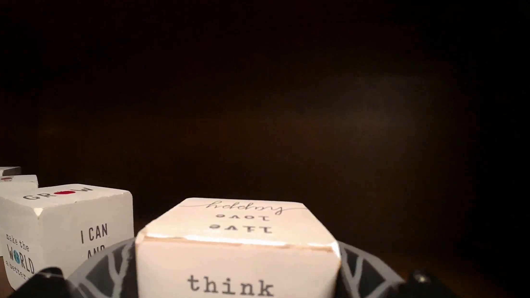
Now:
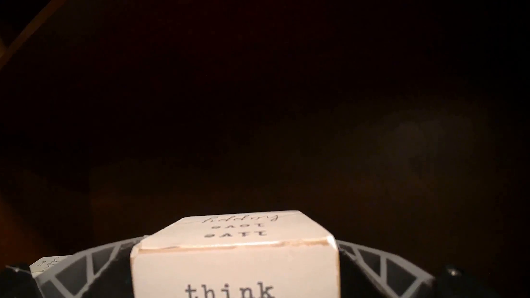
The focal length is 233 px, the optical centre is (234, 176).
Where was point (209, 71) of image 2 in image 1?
[108, 1]
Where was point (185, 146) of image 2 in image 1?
[115, 79]
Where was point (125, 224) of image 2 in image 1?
[64, 152]
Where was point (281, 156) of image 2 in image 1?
[189, 89]
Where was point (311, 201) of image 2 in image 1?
[210, 132]
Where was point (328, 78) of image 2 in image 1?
[221, 14]
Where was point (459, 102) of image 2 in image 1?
[355, 44]
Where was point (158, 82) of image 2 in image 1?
[72, 11]
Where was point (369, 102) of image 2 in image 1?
[267, 42]
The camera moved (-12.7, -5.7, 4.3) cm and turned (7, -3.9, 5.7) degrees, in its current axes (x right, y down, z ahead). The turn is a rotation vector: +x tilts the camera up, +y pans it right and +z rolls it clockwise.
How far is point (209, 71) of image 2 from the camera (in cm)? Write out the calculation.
Same point in image 1: (108, 1)
Lens distortion: too large to triangulate
Depth by eye ~ 23.4 cm
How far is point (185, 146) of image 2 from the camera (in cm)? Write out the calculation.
Same point in image 1: (115, 79)
Lens distortion: too large to triangulate
Depth by eye ~ 41.2 cm
